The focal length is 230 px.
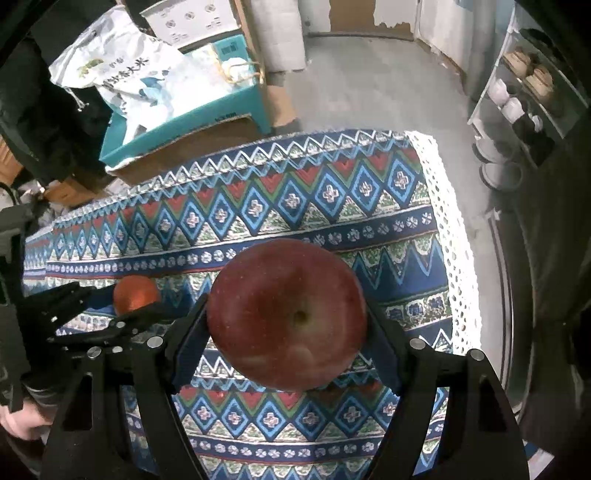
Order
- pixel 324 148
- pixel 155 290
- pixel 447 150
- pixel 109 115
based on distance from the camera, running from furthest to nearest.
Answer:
pixel 447 150, pixel 109 115, pixel 324 148, pixel 155 290

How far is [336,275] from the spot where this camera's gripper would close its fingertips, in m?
0.051

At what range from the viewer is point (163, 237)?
0.761ft

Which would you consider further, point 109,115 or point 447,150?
point 447,150

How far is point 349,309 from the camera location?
0.084 metres

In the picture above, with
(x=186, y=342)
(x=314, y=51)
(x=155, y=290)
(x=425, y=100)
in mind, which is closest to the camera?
(x=186, y=342)

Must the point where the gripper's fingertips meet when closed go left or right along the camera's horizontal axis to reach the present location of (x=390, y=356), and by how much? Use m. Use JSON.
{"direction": "right", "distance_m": 0.036}

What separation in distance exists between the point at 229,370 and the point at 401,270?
18.1cm

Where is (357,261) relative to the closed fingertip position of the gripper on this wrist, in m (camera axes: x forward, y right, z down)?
(0.063, 0.061, -0.017)

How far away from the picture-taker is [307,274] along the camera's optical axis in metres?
0.084

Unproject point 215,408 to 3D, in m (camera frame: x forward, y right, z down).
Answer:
(0.173, -0.070, 0.168)

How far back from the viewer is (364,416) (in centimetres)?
14.7

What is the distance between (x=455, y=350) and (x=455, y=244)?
3.64 inches

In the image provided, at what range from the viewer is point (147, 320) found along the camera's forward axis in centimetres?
14.6

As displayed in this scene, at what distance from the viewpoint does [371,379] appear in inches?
6.20

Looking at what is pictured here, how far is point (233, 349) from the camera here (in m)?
0.079

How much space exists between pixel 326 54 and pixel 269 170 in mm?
1114

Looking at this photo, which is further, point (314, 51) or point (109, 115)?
point (314, 51)

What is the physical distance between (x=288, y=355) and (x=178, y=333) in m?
0.043

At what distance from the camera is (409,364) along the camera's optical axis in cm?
6.2

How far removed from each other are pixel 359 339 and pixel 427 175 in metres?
0.174

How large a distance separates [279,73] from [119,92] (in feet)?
2.560

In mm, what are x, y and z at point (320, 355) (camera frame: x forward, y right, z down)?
(78, 13, 44)

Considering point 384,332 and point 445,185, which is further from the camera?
point 445,185

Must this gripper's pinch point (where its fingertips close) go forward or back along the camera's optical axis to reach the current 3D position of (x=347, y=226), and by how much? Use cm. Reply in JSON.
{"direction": "forward", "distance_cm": 7.2}

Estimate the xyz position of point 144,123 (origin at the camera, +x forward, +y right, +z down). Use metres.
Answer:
(0.356, -0.290, -0.237)

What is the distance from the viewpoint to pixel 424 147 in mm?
191
